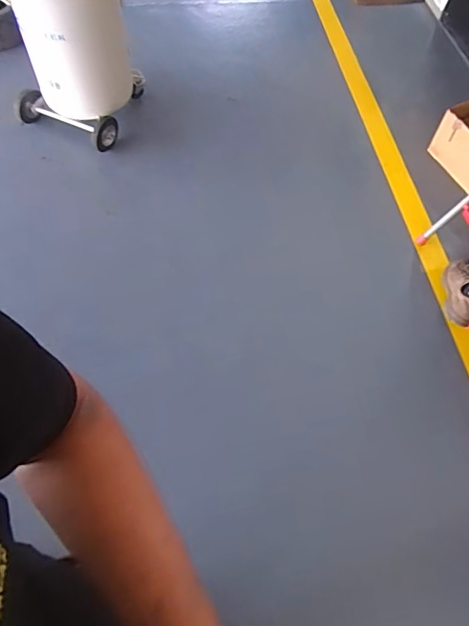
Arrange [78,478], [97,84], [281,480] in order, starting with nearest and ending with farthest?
1. [78,478]
2. [97,84]
3. [281,480]

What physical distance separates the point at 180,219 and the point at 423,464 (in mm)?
1322

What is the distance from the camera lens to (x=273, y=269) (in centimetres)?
227.0

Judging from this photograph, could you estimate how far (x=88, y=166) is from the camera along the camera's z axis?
1.974 metres

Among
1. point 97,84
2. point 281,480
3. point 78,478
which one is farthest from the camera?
point 281,480

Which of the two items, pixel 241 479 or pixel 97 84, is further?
pixel 241 479

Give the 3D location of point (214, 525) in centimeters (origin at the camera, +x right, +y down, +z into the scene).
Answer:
(-6.7, 72.1, 188.9)

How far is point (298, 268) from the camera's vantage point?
2.241m

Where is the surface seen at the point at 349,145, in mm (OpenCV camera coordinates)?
(576, -842, 2216)

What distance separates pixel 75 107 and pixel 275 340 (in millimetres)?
1320

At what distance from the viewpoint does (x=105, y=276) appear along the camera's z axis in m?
2.043

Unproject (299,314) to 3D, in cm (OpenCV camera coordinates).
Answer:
(29.7, -1.2, 216.6)

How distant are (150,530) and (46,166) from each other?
1.947m

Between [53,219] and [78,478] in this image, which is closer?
[78,478]

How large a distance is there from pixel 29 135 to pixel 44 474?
1.980 metres

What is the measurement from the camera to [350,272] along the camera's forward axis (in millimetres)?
2115

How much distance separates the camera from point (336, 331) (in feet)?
6.831

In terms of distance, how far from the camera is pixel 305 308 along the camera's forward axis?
2168 millimetres

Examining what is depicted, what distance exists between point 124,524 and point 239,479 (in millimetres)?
1658

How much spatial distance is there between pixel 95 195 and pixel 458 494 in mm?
1762

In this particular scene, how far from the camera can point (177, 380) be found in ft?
6.845

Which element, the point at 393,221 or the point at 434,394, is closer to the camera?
the point at 434,394

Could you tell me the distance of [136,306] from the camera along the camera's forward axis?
206.9cm
